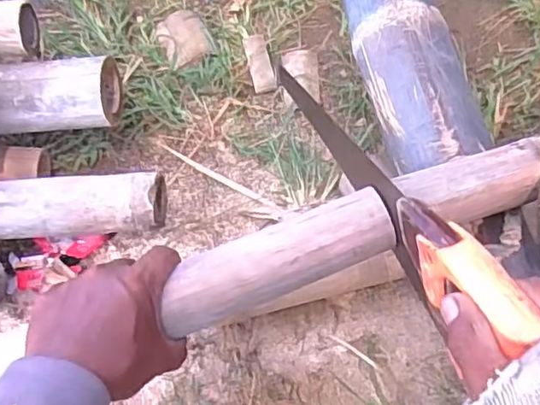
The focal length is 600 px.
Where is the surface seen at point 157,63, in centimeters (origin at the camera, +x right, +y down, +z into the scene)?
(-15.8, -19.5, 85.3)

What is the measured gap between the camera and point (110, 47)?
2.874 feet

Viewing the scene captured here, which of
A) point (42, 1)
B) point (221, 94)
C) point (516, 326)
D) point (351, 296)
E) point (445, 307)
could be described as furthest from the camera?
point (42, 1)

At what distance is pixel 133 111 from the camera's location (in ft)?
2.682

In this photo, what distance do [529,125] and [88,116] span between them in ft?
1.740

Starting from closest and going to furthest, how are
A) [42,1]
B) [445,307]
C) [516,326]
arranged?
[516,326], [445,307], [42,1]

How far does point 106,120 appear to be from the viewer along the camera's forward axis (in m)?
0.675

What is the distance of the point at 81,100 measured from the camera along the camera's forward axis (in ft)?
2.158

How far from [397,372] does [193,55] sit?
1.701 feet

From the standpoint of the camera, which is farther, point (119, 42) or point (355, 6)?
point (119, 42)

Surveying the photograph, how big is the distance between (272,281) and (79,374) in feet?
0.500

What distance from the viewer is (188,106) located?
2.673 feet

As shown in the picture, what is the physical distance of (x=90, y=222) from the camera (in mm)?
621

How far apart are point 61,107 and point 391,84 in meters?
0.355

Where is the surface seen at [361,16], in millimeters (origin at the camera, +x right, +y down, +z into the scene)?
(96, -194, 622)

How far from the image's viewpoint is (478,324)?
0.319 metres

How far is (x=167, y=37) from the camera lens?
878 mm

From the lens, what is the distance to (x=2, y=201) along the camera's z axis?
62.4 centimetres

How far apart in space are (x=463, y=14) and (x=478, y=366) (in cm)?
67.0

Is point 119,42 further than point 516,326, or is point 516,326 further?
point 119,42

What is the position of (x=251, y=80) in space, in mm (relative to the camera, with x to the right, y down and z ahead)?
(-25, -168, 829)

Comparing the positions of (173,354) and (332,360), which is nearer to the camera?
(173,354)
